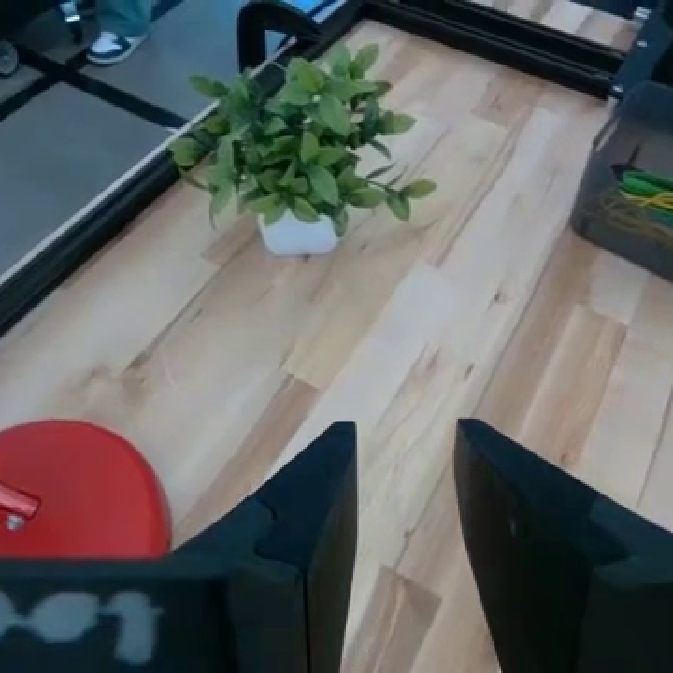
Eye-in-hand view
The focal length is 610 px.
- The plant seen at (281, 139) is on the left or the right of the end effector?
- That's left.
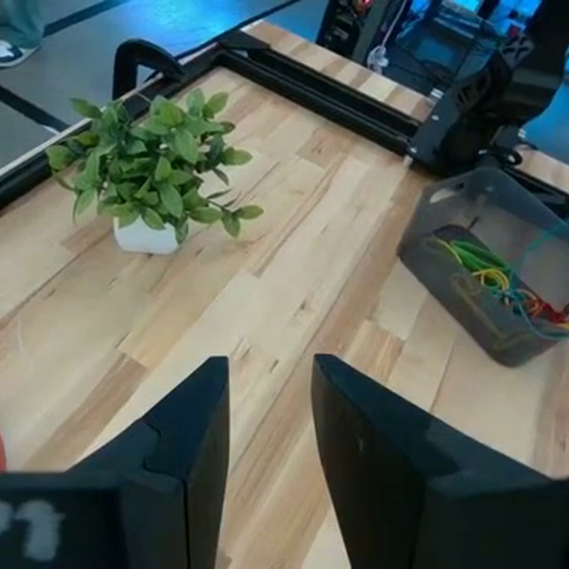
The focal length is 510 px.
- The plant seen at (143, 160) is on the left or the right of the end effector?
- That's left.
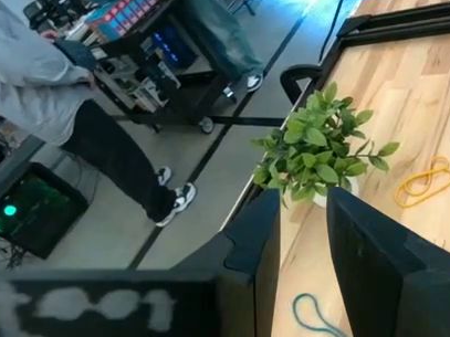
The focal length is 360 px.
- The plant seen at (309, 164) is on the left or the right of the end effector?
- That's right.
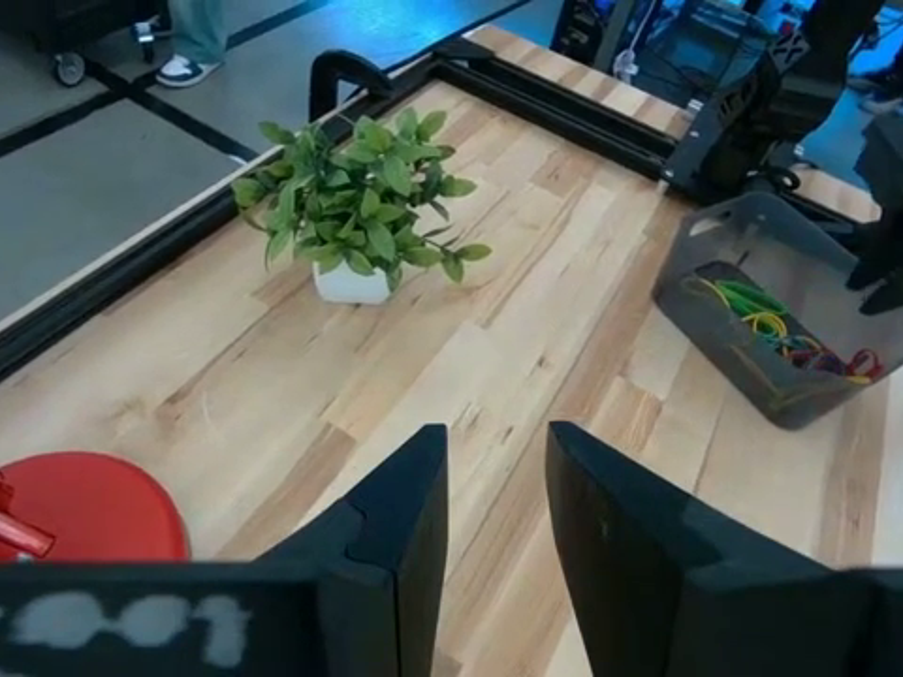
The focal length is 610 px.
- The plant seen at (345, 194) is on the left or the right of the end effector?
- That's left.
